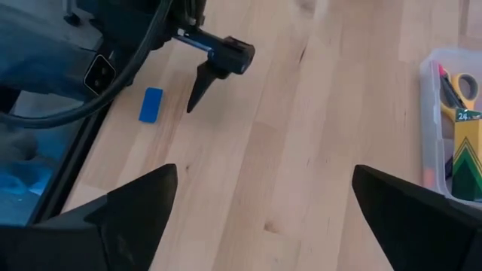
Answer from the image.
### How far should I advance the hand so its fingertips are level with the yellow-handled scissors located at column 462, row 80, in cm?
28 cm forward.

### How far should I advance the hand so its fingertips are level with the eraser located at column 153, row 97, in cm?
23 cm forward.

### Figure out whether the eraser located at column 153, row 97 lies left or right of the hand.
I'd say left.

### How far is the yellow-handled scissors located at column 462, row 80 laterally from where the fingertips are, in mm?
Probably 328 mm to the right.

